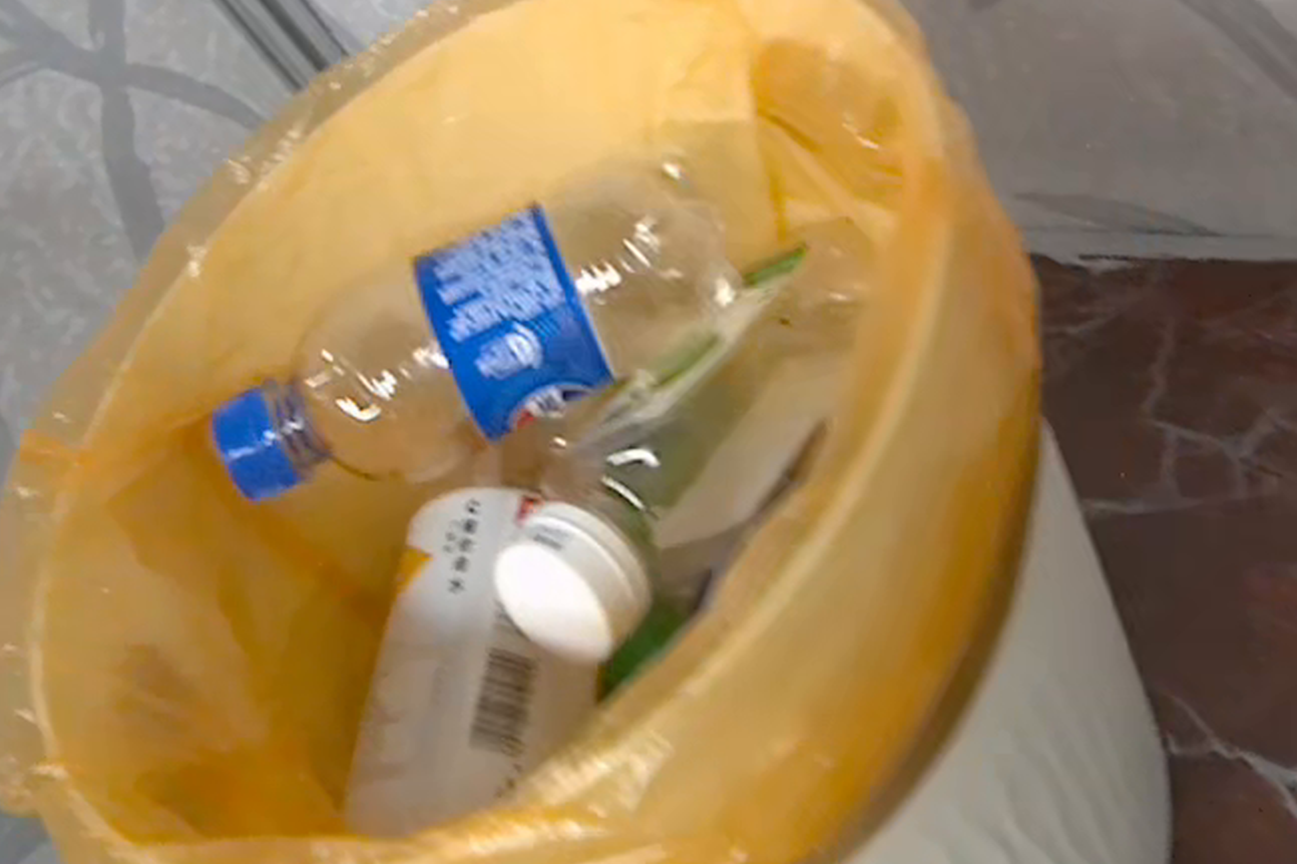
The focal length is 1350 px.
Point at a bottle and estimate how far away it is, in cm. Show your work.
Position in the image: (530, 309)
Endpoints: (232, 475), (714, 212)
Span in pixels = sqrt((714 - 232)**2 + (475 - 212)**2) = 549 px
Physical span ~ 17.7 cm
Distance = focal length * physical span / span in pixels = 1350 * 17.7 / 549 = 43.5 cm
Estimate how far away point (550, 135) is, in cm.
45.8
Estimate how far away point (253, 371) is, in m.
0.43
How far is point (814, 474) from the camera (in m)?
0.26
